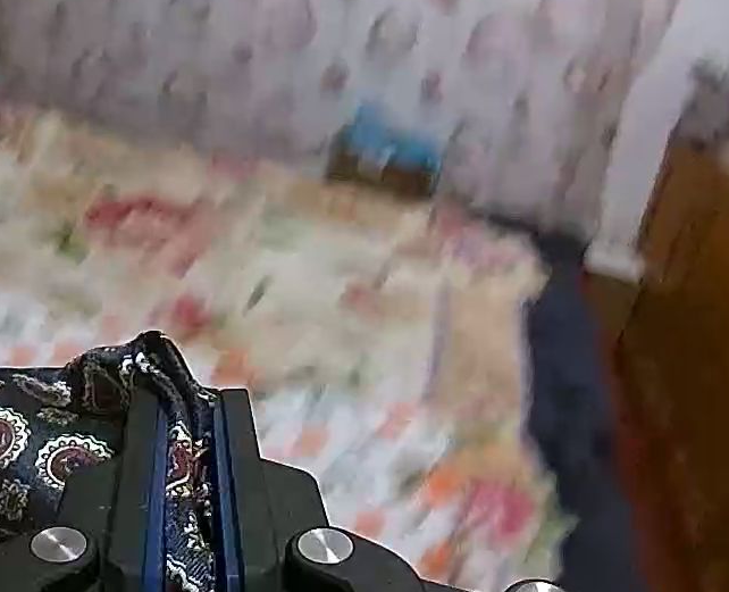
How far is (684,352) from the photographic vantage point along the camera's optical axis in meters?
1.848

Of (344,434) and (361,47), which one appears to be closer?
(344,434)

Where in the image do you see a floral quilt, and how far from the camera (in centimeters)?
(217, 299), 112.9 centimeters

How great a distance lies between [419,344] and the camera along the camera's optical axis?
1.164 metres

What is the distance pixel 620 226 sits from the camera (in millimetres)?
2312

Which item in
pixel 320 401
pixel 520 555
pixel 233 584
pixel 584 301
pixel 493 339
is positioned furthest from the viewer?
pixel 584 301

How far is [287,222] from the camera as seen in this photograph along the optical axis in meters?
1.435

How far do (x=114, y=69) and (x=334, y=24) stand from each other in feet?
2.467

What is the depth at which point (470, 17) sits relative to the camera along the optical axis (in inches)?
81.20

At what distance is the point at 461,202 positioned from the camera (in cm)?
229.6

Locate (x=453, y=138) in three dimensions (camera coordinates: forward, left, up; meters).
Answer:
(2.220, -0.292, 0.485)

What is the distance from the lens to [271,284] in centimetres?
120.6

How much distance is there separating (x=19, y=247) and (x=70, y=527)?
1152mm

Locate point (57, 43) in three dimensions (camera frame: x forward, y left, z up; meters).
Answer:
(2.161, 1.013, 0.859)

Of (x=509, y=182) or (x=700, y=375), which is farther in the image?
(x=509, y=182)

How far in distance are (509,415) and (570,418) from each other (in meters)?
0.113

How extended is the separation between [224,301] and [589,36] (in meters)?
1.517

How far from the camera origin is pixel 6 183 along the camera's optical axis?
4.122 ft
